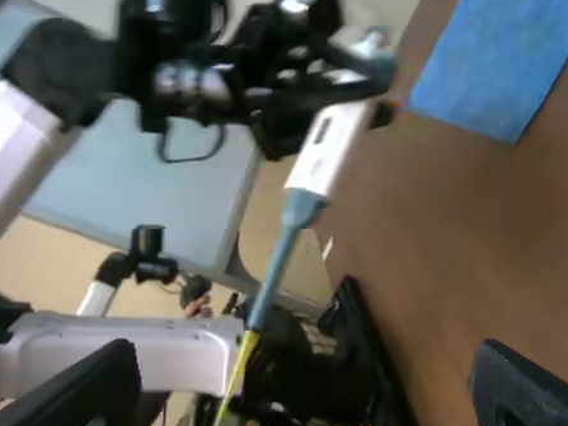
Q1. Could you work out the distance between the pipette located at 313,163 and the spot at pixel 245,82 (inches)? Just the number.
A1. 3.2

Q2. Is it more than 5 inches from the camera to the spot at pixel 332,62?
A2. yes

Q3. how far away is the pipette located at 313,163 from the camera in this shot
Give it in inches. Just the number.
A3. 9.8

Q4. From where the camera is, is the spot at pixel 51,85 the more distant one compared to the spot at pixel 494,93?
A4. no

